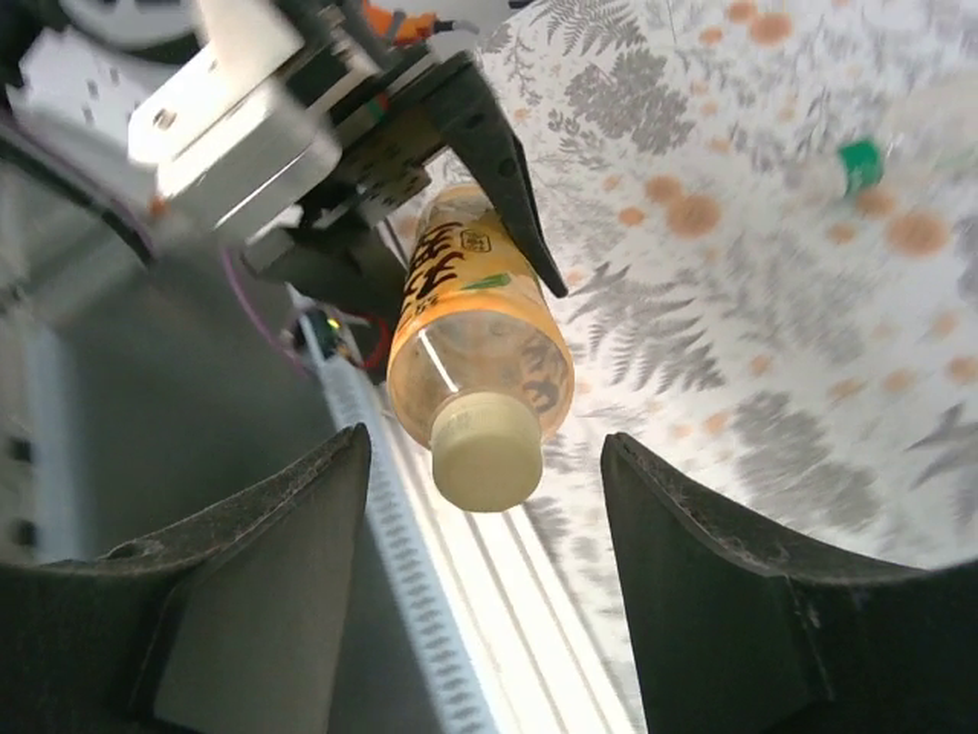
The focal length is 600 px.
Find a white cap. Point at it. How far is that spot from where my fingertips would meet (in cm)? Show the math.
Where the fingertips would meet: at (485, 442), depth ≈ 14.9 cm
White cap: at (486, 457), depth ≈ 16.1 cm
Forward = object depth − fingertip depth = 16.1 − 14.9 = 1.2 cm
Right of the fingertips ≈ 0.0 cm
Down from the fingertips ≈ 0.6 cm
Total distance = √(forward² + right² + down²) = √(1.2² + 0.0² + 0.6²) = 1.3 cm
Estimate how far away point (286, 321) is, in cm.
66.3
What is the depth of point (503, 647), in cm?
46.7
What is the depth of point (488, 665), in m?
0.466
